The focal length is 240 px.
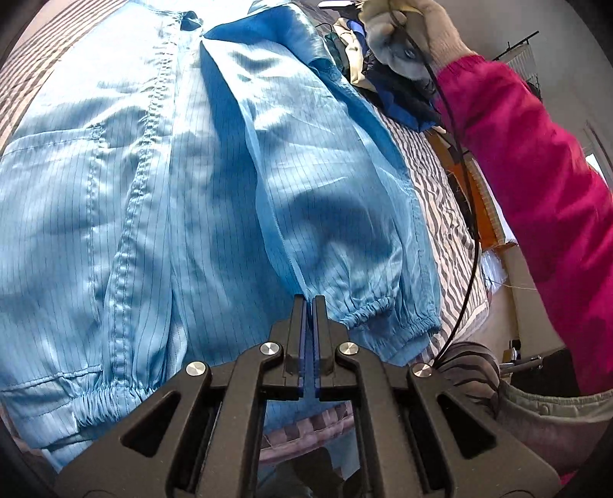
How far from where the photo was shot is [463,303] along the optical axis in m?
0.306

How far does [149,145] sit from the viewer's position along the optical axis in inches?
5.18

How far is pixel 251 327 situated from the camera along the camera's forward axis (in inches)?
5.26

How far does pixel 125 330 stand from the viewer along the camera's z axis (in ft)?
0.310

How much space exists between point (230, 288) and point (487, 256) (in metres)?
2.318

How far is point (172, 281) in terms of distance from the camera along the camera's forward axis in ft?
0.391

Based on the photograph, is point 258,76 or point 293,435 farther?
point 258,76

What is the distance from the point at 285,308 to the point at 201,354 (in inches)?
2.41

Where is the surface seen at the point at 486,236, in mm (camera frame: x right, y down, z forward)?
(1322, -61, 1374)

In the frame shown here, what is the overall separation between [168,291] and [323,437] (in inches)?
5.80

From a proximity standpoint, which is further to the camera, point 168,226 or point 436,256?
point 436,256

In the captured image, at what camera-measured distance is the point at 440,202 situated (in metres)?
0.385

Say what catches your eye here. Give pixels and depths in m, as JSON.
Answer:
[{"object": "striped bedsheet", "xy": [441, 199], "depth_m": 0.392}, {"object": "large light-blue pinstriped jacket", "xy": [153, 172], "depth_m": 0.128}]

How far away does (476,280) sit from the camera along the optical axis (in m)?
0.377

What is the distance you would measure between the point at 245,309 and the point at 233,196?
7.6 centimetres

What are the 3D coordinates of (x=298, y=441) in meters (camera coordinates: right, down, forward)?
(-0.006, 0.135, 0.121)

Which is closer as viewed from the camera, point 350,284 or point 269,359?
point 269,359

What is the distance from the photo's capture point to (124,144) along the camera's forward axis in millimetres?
121
